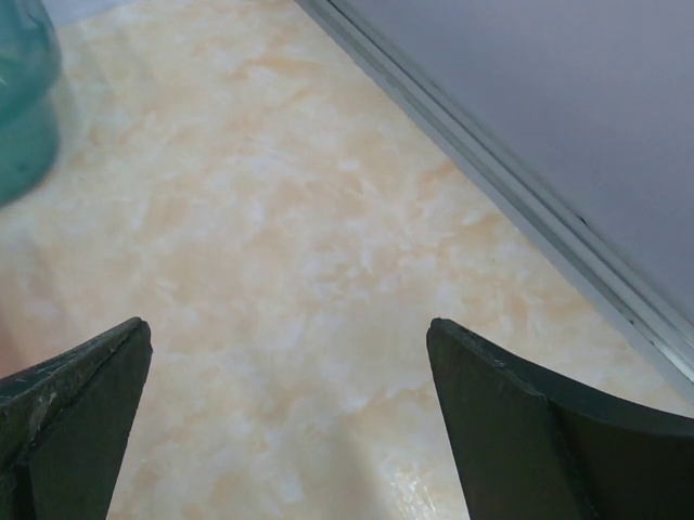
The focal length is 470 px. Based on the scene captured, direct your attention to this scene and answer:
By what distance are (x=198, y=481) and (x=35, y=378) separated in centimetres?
17.4

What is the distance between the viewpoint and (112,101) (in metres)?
0.38

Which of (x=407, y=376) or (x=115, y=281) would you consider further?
(x=115, y=281)

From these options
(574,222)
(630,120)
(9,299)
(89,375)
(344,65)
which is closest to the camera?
(89,375)

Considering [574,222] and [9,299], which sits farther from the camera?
[574,222]

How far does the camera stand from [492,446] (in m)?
0.10

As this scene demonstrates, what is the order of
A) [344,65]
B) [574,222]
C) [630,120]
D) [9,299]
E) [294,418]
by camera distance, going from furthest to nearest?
[344,65]
[574,222]
[630,120]
[9,299]
[294,418]

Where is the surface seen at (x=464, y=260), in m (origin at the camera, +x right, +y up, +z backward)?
(0.074, 0.000, -0.308)

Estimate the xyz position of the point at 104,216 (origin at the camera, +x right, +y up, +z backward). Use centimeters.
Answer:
(-17.1, 3.1, -31.6)

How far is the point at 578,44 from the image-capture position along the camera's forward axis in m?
0.31

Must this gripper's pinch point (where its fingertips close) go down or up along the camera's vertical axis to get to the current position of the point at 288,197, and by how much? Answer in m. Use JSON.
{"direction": "up", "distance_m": 0.065}

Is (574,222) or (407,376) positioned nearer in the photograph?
(407,376)

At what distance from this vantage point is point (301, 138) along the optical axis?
0.36 m

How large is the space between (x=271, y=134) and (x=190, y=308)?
15.3cm

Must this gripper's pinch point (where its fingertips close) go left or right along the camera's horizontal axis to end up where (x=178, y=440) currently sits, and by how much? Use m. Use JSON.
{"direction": "left", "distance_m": 0.073}

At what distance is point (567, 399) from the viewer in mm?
86

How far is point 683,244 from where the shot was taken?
1.034 feet

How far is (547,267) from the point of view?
30.8 centimetres

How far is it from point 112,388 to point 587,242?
31.7 centimetres

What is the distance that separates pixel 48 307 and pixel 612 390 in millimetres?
337

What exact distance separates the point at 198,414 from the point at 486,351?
19.0cm

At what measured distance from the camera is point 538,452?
86 millimetres

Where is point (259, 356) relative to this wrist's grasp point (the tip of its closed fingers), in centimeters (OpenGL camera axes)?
(-3.4, -3.5, -12.2)

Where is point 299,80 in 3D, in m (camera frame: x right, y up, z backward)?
(-0.041, 0.151, -0.392)

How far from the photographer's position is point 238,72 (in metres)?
0.40

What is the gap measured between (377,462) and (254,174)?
0.687 ft

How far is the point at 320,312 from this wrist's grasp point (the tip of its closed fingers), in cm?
13.8
